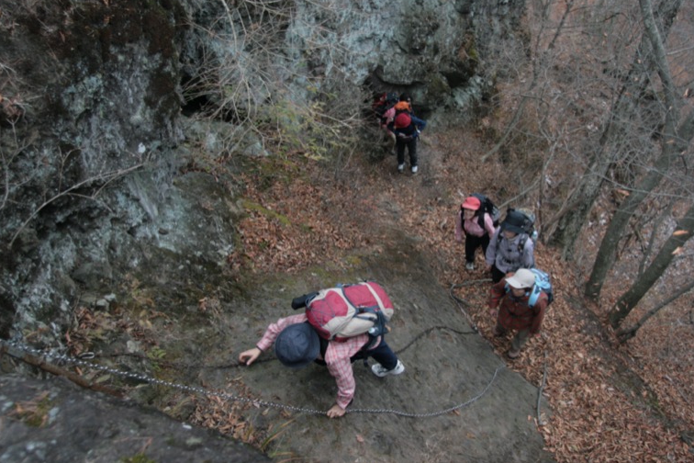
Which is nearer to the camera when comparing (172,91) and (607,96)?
(172,91)

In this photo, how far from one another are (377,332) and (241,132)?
571 cm

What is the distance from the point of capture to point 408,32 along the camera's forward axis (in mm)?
13457

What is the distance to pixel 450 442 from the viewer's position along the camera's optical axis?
5.41m

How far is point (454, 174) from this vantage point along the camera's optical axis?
14.3m

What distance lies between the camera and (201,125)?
27.5 feet

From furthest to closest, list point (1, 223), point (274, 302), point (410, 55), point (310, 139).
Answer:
point (410, 55) > point (310, 139) > point (274, 302) > point (1, 223)

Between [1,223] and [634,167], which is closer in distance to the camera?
[1,223]

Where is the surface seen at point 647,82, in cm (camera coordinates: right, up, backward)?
(716, 355, -1013)

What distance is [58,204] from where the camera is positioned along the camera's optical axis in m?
4.63

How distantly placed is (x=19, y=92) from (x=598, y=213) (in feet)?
63.1

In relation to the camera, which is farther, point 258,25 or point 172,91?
point 258,25

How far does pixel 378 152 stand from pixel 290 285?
713 cm

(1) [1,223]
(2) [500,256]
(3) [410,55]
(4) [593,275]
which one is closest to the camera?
(1) [1,223]

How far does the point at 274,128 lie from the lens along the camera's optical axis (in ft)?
32.3

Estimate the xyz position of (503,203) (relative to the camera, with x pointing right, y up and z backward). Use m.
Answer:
(5.16, 0.92, -14.01)

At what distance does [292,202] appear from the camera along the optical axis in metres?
8.83

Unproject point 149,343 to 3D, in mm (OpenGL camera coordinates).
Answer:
(-2241, -1264, -4834)

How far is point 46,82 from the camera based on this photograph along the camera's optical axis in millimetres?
4474

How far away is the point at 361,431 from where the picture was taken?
484cm

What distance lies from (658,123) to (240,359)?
33.8 ft

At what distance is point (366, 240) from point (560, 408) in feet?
15.1

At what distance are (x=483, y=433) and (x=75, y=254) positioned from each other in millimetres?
5670
